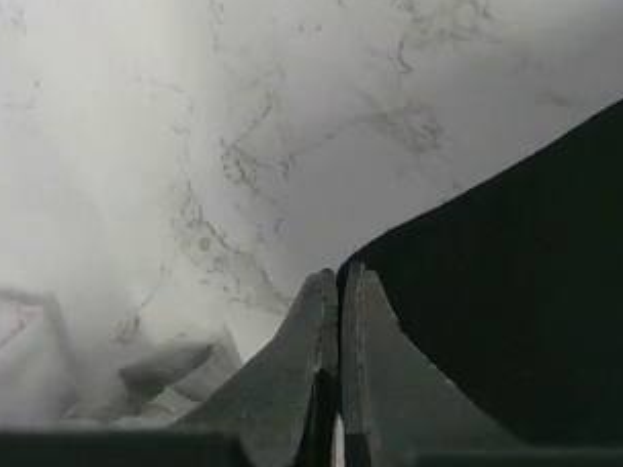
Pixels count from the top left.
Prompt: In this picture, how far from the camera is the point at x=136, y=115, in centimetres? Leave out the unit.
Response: 30.4

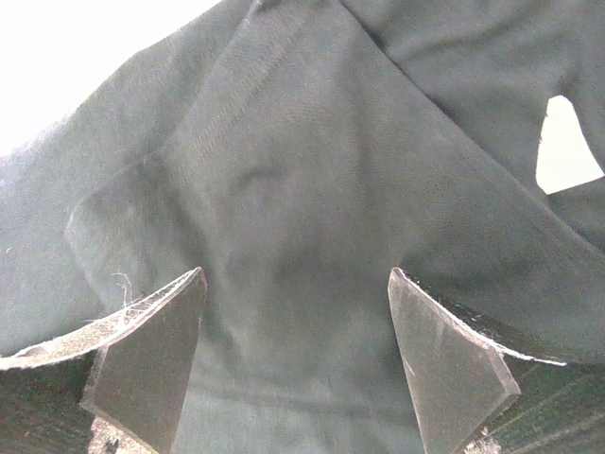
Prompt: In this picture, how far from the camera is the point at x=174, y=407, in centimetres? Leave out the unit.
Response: 11.3

